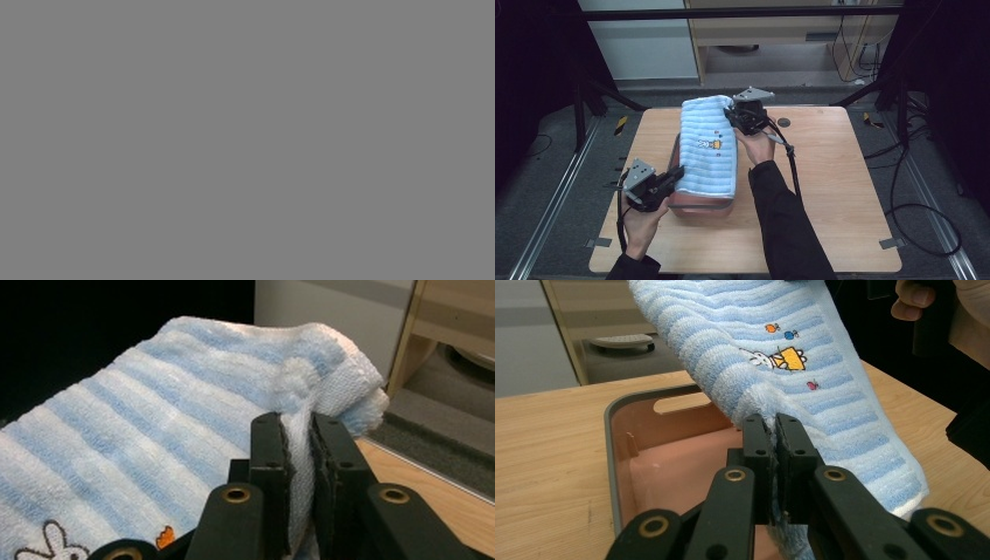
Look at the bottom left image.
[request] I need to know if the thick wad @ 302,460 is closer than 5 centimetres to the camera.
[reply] No
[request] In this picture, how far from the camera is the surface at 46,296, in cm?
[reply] Roughly 114.3 centimetres
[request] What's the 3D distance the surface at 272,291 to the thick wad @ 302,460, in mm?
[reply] Roughly 1508 millimetres
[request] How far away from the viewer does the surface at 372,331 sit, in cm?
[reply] Roughly 130.3 centimetres
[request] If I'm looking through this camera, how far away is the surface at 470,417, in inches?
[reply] Roughly 52.6 inches
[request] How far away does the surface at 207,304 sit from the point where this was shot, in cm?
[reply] Roughly 143.0 centimetres
